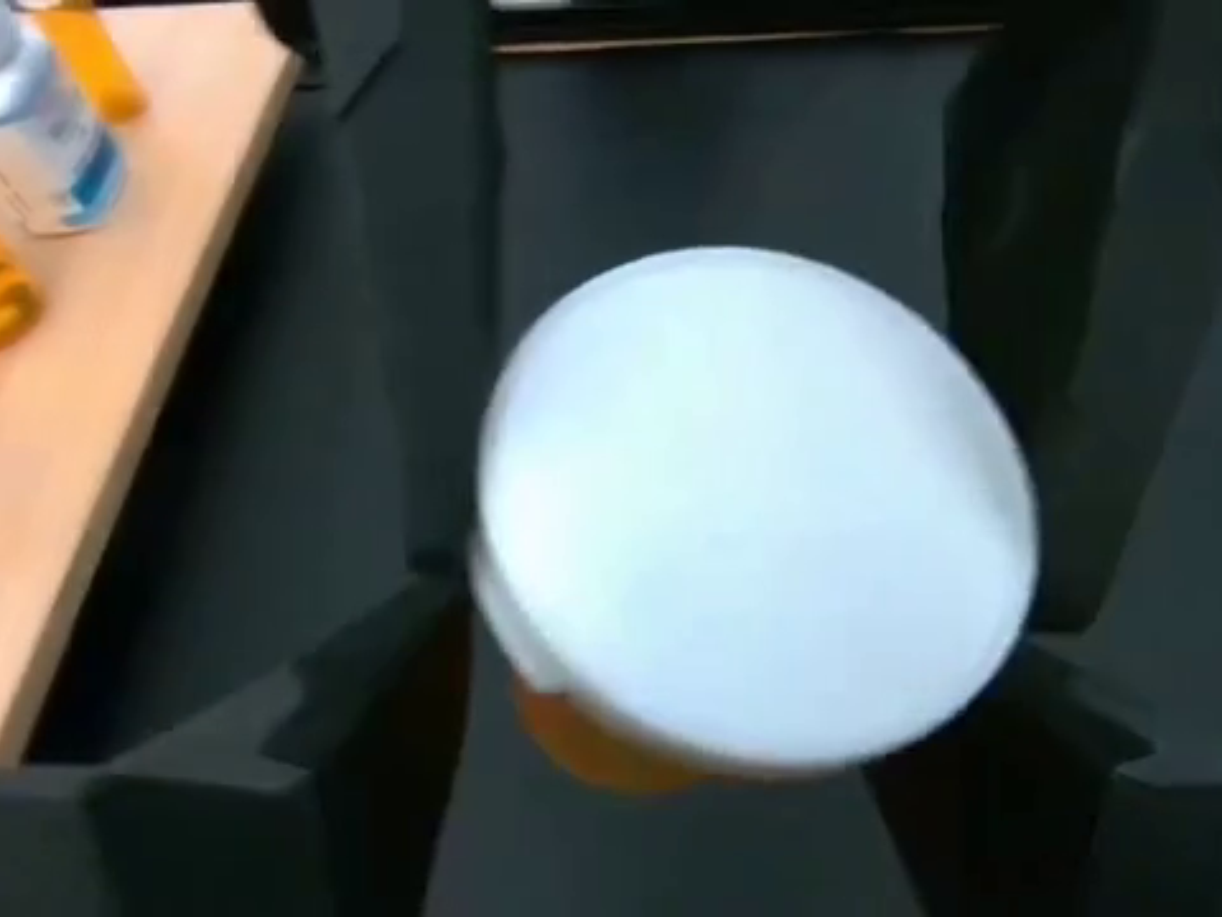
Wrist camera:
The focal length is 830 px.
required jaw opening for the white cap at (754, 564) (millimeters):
43
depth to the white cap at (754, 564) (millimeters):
60
